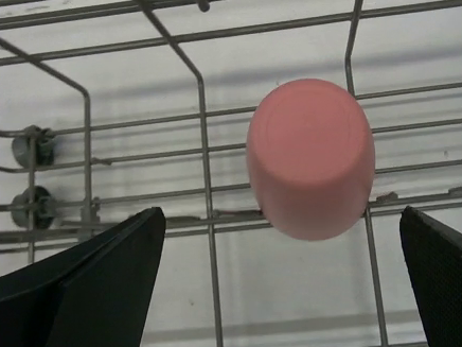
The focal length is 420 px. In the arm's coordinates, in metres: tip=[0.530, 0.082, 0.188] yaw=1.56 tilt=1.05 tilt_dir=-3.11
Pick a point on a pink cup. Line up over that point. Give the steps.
Pink cup: at (311, 153)
Where the gripper would land: (288, 211)
Offset right in the picture ~ 0.012 m
Offset up in the picture ~ 0.024 m
Picture right, in the arm's axes = (cos(yaw), sin(yaw)) = (cos(1.56), sin(1.56)) = (0.011, 1.000)
Picture up, in the arm's axes = (-sin(yaw), cos(yaw)) = (-1.000, 0.011)
Move = offset right * picture right + offset up * picture up = 0.012 * (0.011, 1.000) + 0.024 * (-1.000, 0.011) = (-0.024, 0.012) m
New position = tip + move = (0.530, 0.082) + (-0.024, 0.012) = (0.506, 0.094) m
Distance to move = sqrt((-0.024)**2 + 0.012**2) = 0.027 m
Lined up to begin with (within 0.02 m)? 0.027 >= 0.02, so no
